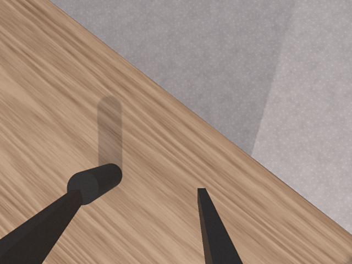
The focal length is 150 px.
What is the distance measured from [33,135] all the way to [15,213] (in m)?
0.14

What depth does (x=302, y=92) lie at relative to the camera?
1053 millimetres

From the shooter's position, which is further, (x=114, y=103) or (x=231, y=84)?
(x=231, y=84)

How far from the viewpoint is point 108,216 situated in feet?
0.87

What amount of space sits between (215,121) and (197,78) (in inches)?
13.01

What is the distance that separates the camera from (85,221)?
267 millimetres

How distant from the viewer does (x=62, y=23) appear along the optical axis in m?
0.29

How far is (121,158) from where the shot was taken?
0.27 meters

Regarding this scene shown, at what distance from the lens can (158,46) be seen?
1133mm

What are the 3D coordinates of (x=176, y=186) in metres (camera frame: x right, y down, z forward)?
(0.001, 0.092, 0.262)

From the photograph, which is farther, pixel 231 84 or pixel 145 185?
pixel 231 84

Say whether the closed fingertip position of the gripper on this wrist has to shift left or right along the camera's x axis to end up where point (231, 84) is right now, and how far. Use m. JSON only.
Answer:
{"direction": "right", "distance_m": 0.415}

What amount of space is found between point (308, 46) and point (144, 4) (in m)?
1.21

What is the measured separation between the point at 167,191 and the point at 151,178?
0.115ft

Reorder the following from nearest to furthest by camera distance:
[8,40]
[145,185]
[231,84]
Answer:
[145,185] → [8,40] → [231,84]

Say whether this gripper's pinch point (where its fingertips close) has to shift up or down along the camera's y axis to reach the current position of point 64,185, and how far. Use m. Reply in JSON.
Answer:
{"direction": "down", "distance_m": 0.048}

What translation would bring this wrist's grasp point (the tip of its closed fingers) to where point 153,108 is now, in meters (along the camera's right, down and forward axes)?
(-0.012, -0.088, 0.156)

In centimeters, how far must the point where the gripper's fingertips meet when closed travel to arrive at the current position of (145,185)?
15.7

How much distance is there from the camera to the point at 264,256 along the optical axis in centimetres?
24.7

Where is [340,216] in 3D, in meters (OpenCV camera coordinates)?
(1.057, 0.538, 0.994)

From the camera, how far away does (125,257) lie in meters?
0.26

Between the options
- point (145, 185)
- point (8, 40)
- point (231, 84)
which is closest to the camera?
point (145, 185)

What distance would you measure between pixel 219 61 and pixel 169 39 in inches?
15.70

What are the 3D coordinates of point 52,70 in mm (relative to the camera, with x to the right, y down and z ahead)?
(-230, -115, 288)

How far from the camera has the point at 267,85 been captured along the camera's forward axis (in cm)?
107.0
